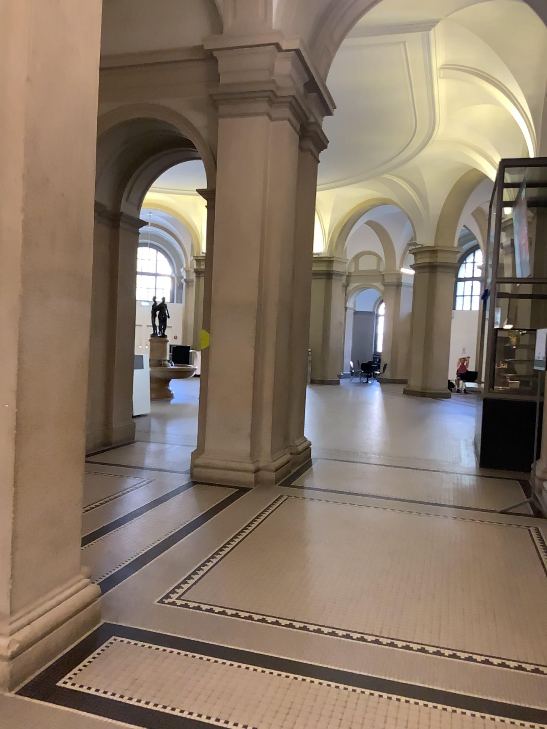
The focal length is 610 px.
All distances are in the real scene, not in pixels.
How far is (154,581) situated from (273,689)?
52.3 inches

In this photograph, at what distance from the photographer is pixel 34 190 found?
278 cm

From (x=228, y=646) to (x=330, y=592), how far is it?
925 mm

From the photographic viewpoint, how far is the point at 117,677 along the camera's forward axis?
2742mm

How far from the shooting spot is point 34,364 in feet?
9.04

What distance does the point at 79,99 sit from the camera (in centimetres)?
292

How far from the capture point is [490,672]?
9.72 ft

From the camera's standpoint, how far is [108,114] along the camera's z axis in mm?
3348

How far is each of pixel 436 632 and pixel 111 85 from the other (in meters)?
3.47

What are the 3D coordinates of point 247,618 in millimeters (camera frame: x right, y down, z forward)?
(-136, 1456, 3379)

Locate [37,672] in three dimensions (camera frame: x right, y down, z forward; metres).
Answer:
(-1.06, 1.42, 2.73)

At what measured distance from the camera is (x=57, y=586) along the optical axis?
2994 millimetres

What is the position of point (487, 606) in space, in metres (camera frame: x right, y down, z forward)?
(1.32, 1.53, 3.72)

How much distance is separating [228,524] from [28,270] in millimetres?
2944

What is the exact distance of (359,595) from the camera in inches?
148

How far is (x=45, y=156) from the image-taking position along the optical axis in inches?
111
